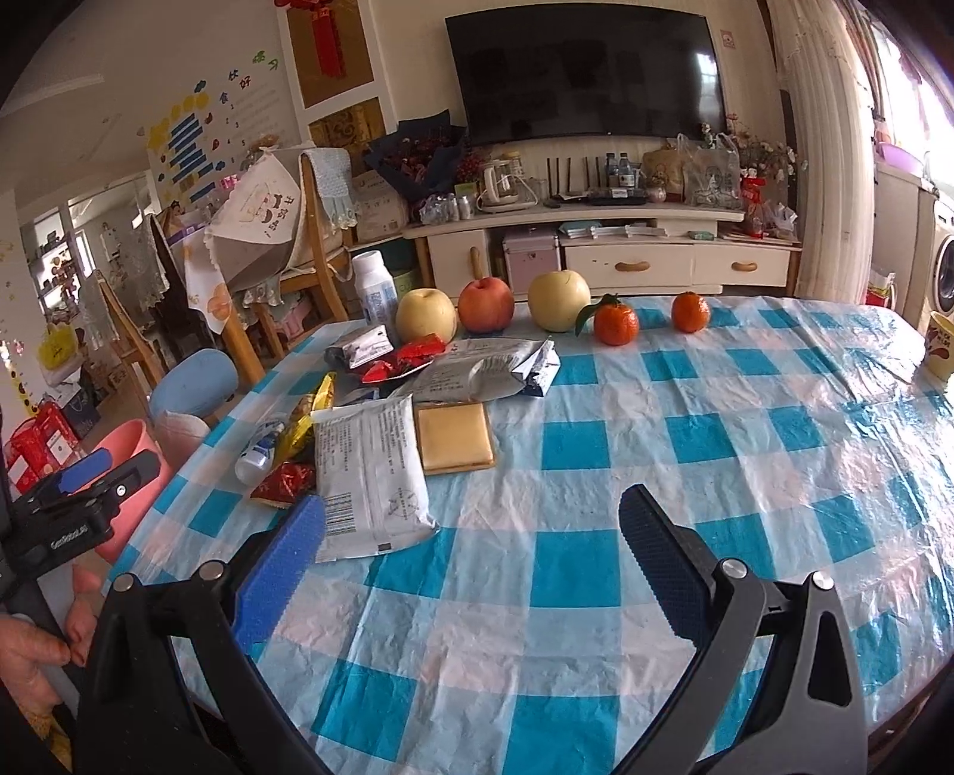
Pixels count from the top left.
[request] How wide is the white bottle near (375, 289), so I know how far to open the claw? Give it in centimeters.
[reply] It measures about 5.0 centimeters.
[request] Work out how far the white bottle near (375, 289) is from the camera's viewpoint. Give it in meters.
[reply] Maybe 0.452 meters.
